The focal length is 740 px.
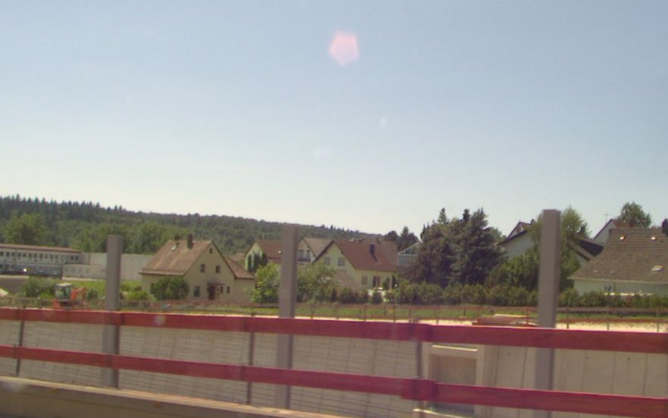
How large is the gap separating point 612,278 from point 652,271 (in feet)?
11.7

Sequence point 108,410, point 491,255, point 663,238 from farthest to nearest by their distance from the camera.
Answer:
1. point 491,255
2. point 663,238
3. point 108,410

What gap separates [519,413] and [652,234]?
41.8m

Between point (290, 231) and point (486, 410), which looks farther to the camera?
point (486, 410)

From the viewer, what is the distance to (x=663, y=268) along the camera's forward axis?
61178mm

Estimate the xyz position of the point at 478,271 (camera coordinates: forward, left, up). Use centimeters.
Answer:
(7762, -1544, -640)

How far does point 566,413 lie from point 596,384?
1.73 metres

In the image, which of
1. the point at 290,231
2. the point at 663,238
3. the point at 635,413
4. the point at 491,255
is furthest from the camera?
the point at 491,255

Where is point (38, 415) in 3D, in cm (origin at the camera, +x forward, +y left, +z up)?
(754, 293, -199)

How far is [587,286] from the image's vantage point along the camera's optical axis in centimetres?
6291

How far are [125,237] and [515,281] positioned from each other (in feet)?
189

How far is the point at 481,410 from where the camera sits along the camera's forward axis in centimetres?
3277

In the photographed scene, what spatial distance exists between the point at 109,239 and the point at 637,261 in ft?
188

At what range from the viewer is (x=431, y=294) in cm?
6096

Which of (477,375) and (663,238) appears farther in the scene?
(663,238)

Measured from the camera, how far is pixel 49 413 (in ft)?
24.4

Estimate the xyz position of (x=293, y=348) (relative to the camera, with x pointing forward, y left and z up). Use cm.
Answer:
(1366, 71, -249)

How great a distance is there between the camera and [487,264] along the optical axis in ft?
257

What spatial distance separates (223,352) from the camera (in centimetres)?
4375

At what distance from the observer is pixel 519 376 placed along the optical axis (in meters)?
32.6

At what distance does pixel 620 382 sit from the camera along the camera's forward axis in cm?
3001

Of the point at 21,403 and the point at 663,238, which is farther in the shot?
the point at 663,238

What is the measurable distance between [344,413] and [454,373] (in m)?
6.38
